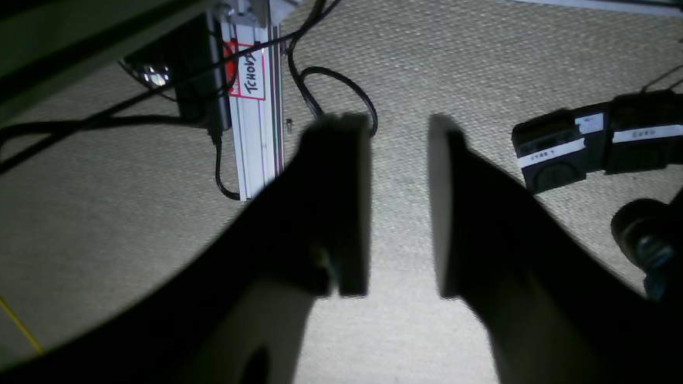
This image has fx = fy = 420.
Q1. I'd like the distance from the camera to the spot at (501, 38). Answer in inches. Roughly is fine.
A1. Roughly 22 inches from the viewpoint.

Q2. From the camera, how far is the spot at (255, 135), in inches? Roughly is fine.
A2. It's about 26 inches away.

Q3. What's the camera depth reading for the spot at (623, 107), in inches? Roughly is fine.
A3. I'd say 22 inches.

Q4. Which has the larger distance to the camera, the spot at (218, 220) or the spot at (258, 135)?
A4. I'd go with the spot at (218, 220).

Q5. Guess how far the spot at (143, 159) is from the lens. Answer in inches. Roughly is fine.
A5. Estimated at 32 inches.

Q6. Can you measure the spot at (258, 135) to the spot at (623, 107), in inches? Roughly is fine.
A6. That's roughly 21 inches.

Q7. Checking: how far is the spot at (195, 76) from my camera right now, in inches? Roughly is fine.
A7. Looks like 24 inches.

